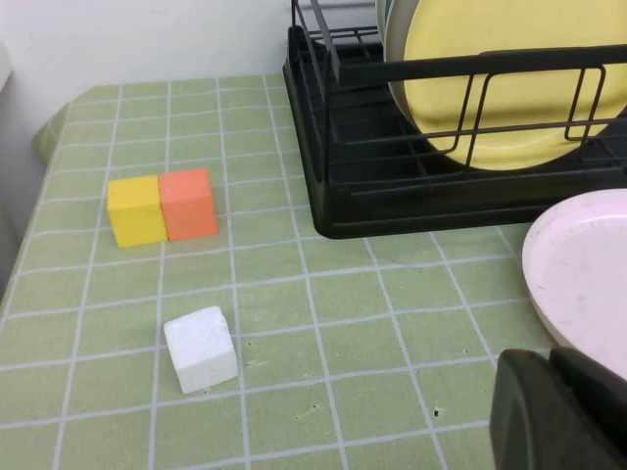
Check whether the distance from the camera to the point at (363, 360) is below 80 cm.
yes
Distance from camera to the point at (480, 290): does it exceed 30 cm?
yes
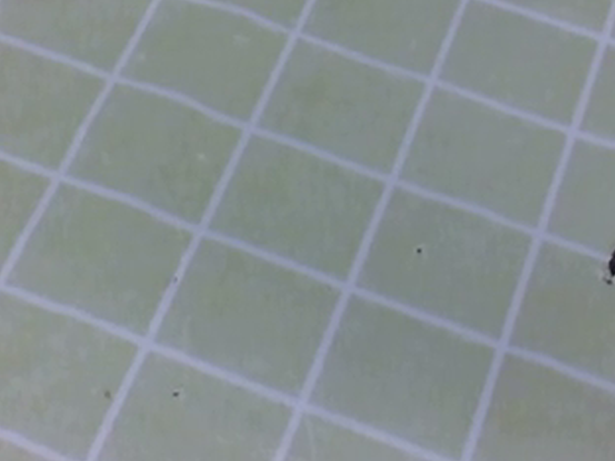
Check whether the distance from the camera to the point at (87, 438) is below 79 cm.
yes
Distance from camera to the point at (58, 190): does it exceed 20 cm?
yes
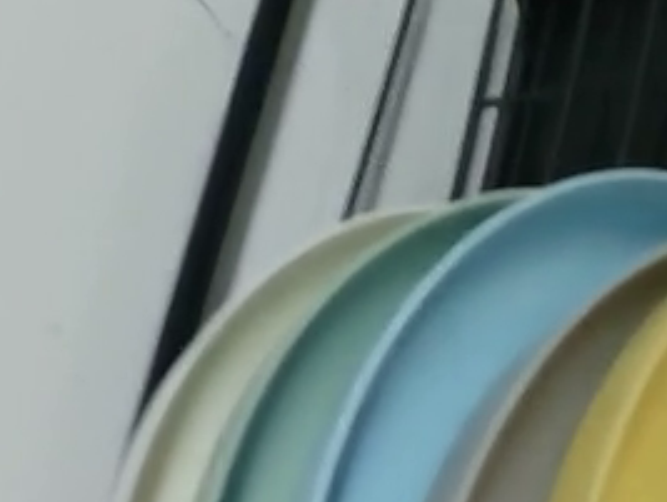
Check whether the distance from the camera to the point at (493, 355) is below 20 cm.
no
Distance from camera to the point at (73, 335): does it exceed 100 cm?
no
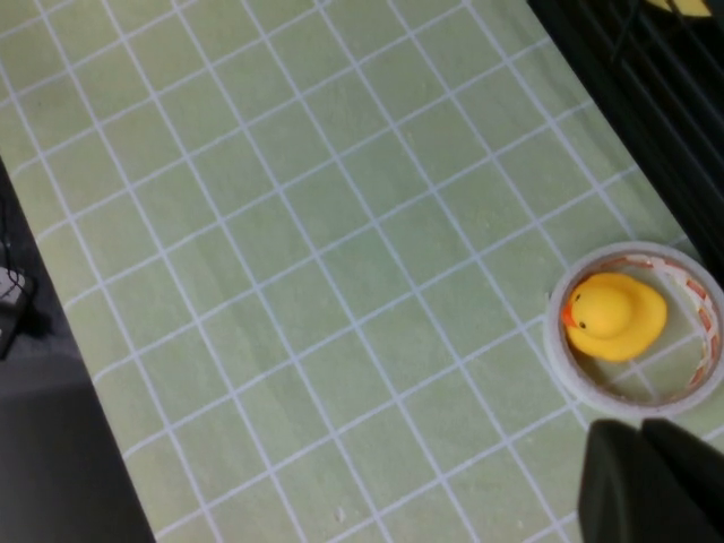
Check whether the distance from the camera to the point at (282, 399) is below 49 cm.
yes
Distance from camera to the point at (496, 509): does it exceed 50 cm?
no
